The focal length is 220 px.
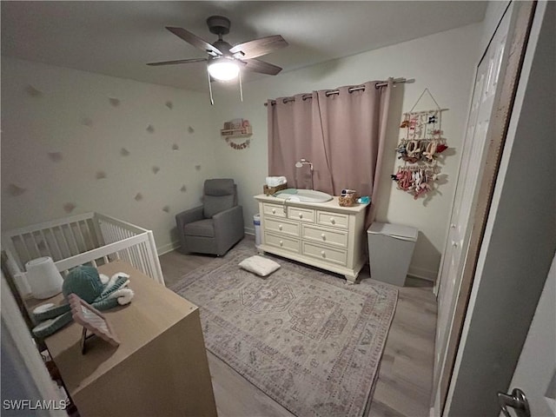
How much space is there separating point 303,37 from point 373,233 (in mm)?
1858

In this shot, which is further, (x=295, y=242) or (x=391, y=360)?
(x=295, y=242)

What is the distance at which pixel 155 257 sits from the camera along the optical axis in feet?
6.33

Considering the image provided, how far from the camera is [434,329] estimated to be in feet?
5.78

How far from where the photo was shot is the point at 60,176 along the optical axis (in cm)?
232

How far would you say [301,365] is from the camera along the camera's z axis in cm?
152

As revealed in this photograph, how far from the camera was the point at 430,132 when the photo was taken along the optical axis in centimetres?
206

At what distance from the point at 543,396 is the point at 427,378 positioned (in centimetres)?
125

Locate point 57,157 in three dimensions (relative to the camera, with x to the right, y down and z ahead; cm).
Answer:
(-224, -52, 228)

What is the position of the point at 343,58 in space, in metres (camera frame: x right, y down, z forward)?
(0.68, -1.56, 2.33)

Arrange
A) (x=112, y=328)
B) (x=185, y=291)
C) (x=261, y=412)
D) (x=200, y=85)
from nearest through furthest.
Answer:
(x=112, y=328)
(x=261, y=412)
(x=185, y=291)
(x=200, y=85)

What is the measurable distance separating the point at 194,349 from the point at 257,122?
2.84 m

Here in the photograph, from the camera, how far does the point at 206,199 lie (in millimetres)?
3449

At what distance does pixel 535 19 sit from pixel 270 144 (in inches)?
101

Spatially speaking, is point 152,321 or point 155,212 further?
point 155,212

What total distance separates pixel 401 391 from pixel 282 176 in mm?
2335

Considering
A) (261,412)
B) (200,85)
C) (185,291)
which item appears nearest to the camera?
(261,412)

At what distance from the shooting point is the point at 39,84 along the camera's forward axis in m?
2.10

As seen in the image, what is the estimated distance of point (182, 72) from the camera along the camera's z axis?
8.26 ft

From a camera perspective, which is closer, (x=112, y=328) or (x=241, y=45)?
(x=112, y=328)

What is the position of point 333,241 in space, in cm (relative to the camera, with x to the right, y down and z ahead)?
(58, 35, 238)

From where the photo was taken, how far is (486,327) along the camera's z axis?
73 centimetres

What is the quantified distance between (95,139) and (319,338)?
3041 mm
